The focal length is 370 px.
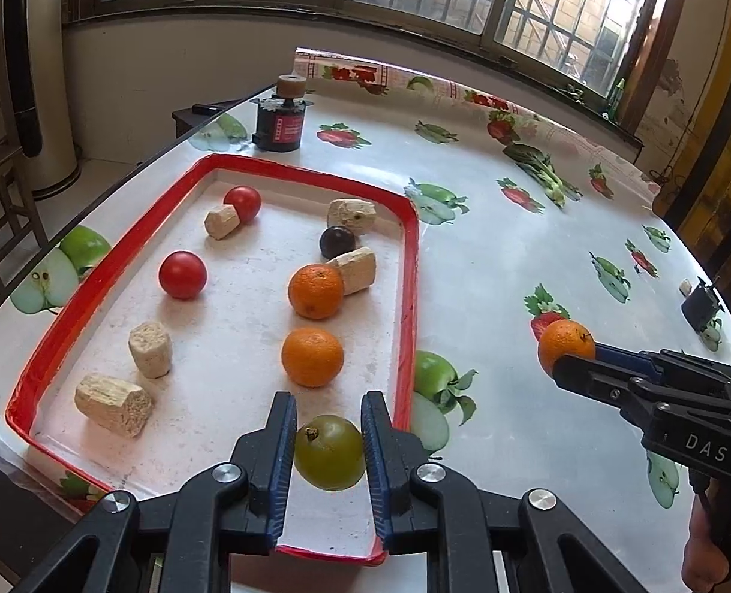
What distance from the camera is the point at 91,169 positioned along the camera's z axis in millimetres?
1549

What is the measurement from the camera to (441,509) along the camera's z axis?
65 mm

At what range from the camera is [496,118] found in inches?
25.44

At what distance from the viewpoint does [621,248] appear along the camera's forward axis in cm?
49.9

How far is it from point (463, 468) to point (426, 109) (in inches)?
24.83

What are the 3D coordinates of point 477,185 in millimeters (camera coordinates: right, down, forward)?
(154, -150, 474)

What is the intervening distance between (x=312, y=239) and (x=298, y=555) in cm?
23.9

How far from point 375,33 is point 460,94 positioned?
0.85m

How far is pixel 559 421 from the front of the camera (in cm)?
24.1

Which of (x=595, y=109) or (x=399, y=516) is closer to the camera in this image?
(x=399, y=516)

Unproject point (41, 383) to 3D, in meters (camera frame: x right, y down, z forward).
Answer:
(-0.179, 0.048, 0.143)

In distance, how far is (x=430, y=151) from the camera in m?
0.52

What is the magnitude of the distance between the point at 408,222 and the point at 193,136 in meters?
0.26

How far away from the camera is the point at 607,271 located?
427mm

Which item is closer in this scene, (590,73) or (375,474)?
(375,474)

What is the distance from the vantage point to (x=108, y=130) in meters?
1.48

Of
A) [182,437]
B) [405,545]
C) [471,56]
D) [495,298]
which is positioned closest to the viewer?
[405,545]
